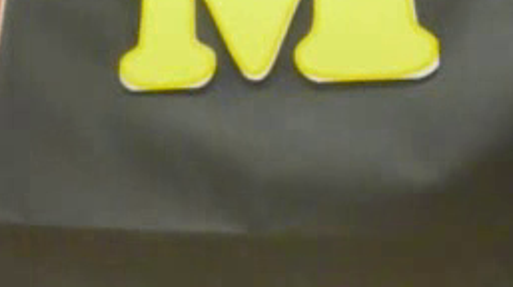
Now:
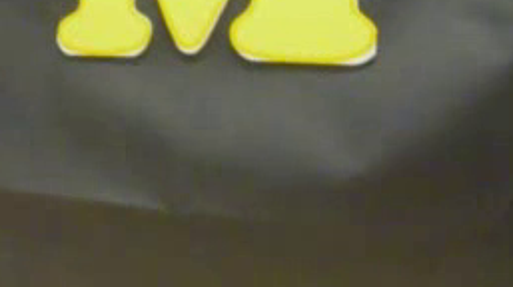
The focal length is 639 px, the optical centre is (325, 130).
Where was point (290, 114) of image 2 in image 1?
[361, 131]
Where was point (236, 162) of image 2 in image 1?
[314, 180]
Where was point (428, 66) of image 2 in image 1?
[488, 73]
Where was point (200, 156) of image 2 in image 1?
[277, 177]
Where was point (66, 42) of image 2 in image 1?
[129, 78]
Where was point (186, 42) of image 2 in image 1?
[252, 69]
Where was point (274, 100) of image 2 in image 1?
[343, 118]
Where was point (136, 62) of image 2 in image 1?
[203, 92]
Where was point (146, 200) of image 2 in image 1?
[227, 224]
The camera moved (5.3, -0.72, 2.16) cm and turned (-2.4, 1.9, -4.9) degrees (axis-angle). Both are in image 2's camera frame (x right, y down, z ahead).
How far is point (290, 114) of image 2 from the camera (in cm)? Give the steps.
Same point in image 1: (361, 131)
Lens distortion: small
Without the rotation = (361, 131) rotated by (2.4, -1.9, 4.9) degrees = (341, 106)
Disparity in x = 341 − 290 = 51 px
Pixels from centre = 341 − 325 = 16 px
Depth = (focal length × move right − pixels from centre × move ahead) / disparity = (639 × 5.3 − 16 × 2.16) / 51 = (3386.7 − 34.56) / 51 = 3352.14 / 51 = 65.7 cm
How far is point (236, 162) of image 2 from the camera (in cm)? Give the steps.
Same point in image 1: (314, 180)
Lens distortion: too large to triangulate
Depth ≈ 65.2 cm
